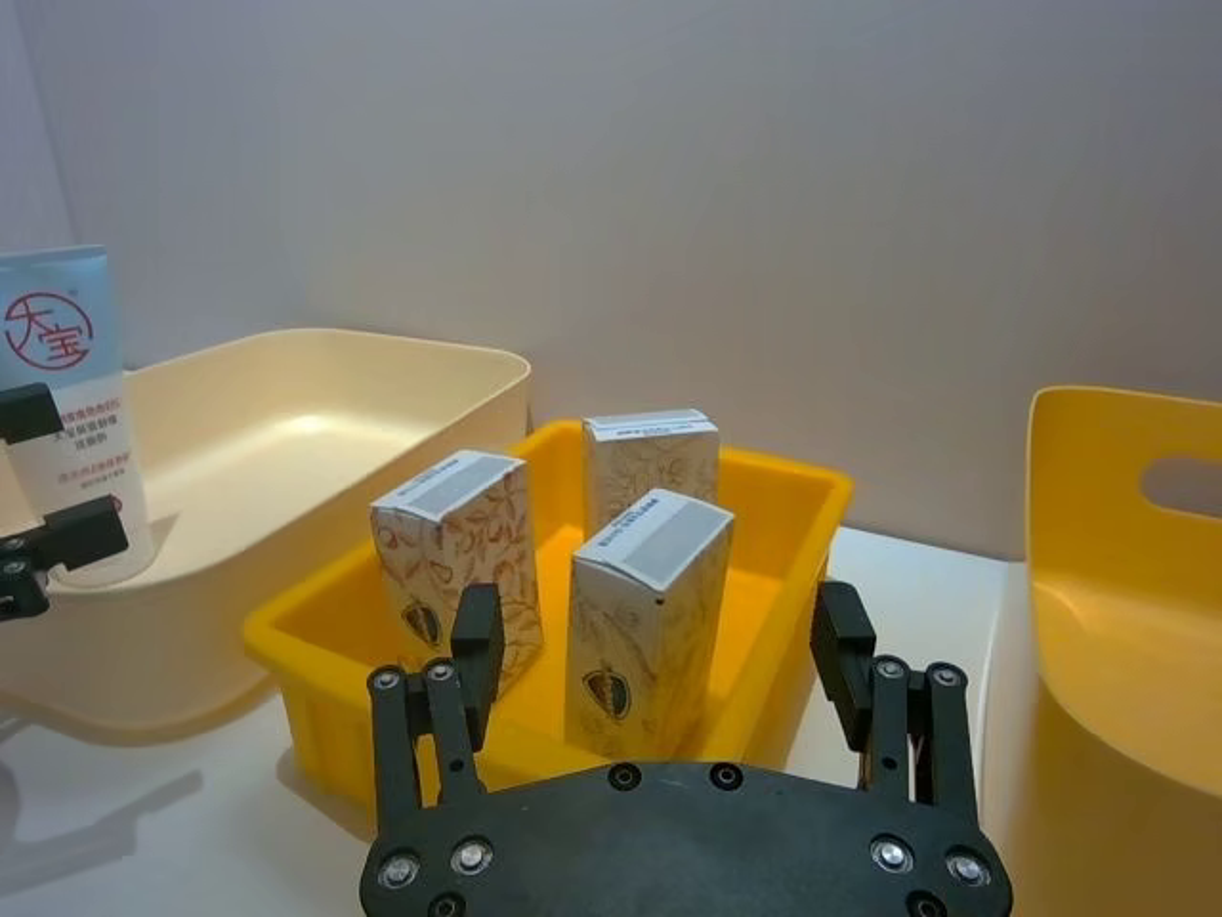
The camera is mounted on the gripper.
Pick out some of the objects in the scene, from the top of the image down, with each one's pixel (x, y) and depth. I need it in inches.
1. patterned cardboard box: [627, 457], 13.8 in
2. cream plastic basin: [262, 459], 22.2 in
3. patterned cardboard box: [464, 520], 11.3 in
4. yellow plastic basket: [1127, 587], 15.9 in
5. patterned cardboard box: [646, 593], 9.3 in
6. yellow plastic bin: [321, 639], 11.5 in
7. yellow plastic bin: [1102, 770], 6.4 in

